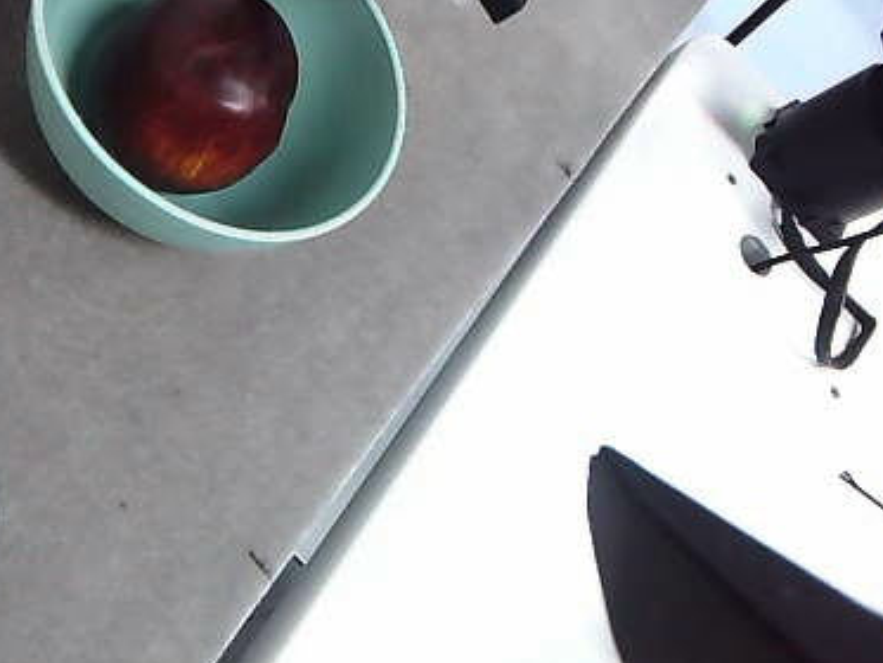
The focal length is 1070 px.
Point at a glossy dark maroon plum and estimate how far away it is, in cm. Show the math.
Pixel: (204, 69)
Opposite edges: (105, 86), (294, 86)
Apparent span = 294 − 105 = 189 px
Physical span ≈ 5.8 cm
Distance from the camera = focal length × physical span / apparent span = 1070 × 5.8 / 189 = 32.8 cm
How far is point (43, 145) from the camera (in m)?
0.338
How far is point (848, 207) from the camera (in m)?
0.477
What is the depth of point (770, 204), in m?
0.513
